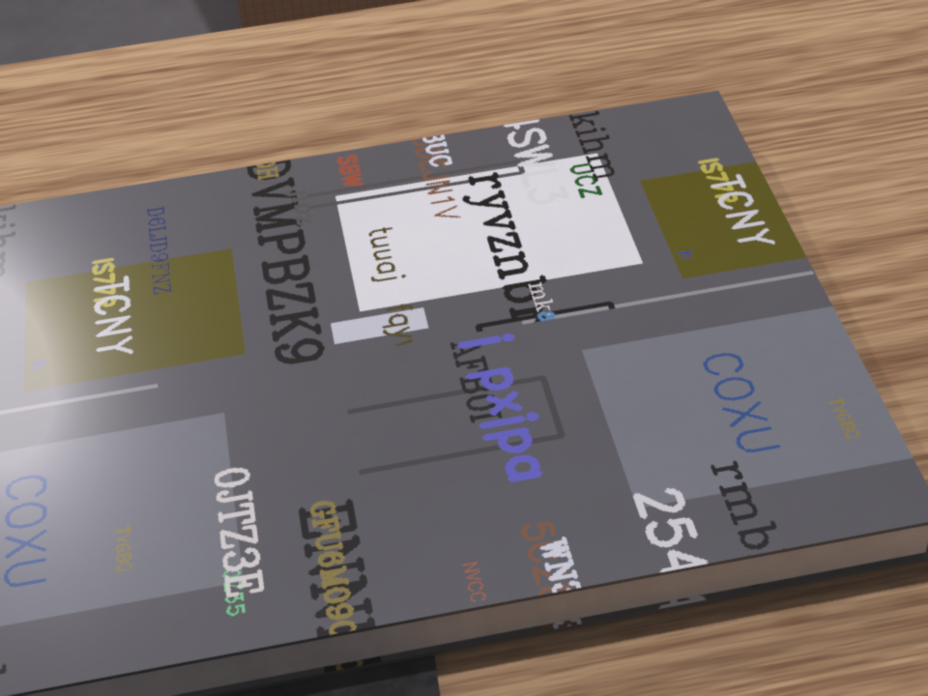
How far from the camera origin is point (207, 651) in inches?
12.69

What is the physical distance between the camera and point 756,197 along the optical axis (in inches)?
16.28

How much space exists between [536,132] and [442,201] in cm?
3.7

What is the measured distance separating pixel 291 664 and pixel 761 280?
14.5cm

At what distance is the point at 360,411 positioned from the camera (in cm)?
36.8

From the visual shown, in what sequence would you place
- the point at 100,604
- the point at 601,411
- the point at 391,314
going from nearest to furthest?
the point at 100,604 < the point at 601,411 < the point at 391,314

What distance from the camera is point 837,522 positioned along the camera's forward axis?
336 mm

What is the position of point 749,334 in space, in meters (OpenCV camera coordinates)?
(0.066, -0.003, 0.378)

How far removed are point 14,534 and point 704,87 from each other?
0.777 feet

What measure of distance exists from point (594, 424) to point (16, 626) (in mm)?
128

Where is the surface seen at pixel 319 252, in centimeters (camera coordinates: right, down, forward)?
(-3.6, -2.4, 40.8)

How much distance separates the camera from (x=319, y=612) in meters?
0.328

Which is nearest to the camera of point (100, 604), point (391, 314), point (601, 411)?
point (100, 604)

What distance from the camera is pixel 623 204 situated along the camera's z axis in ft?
1.361

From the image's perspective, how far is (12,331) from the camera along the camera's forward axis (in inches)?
15.52

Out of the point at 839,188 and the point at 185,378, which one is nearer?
the point at 185,378

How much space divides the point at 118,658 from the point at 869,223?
8.73 inches

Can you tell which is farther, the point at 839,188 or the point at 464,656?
the point at 839,188

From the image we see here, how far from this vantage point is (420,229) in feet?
1.353

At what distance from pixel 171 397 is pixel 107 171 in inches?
4.42

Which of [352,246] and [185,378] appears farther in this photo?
[352,246]

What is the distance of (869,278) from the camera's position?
41.1cm

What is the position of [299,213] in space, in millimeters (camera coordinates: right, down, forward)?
(-42, -34, 420)
